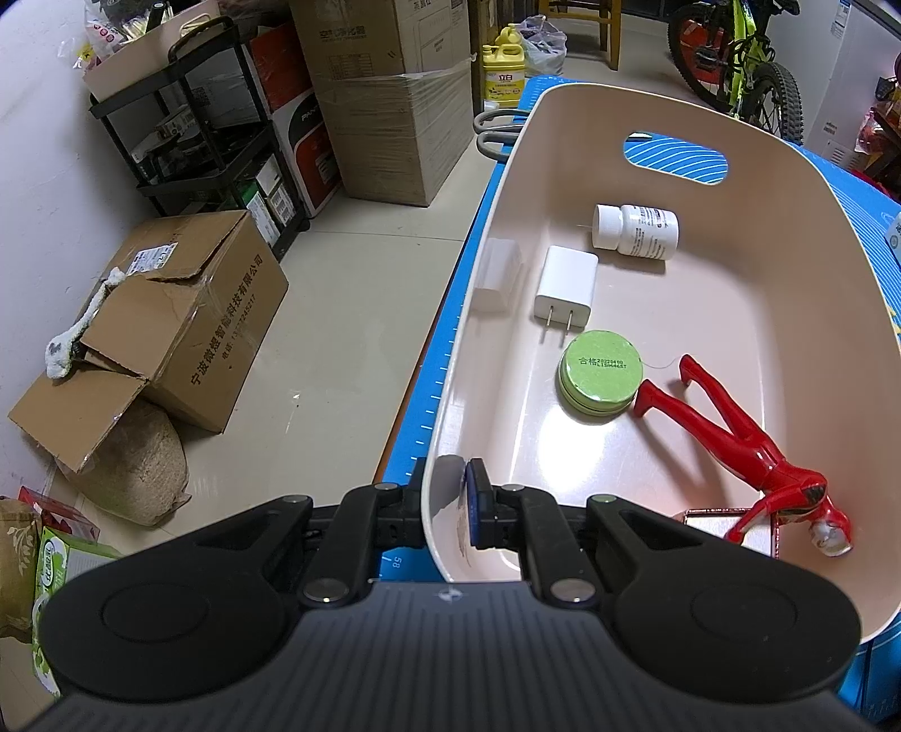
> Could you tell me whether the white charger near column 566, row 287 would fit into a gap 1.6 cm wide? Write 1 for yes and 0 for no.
0
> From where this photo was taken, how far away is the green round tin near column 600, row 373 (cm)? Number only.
22.4
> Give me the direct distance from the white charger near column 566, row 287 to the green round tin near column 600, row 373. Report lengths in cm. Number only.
6.0
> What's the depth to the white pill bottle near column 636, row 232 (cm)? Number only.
26.3
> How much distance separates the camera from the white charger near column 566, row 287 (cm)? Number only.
25.1
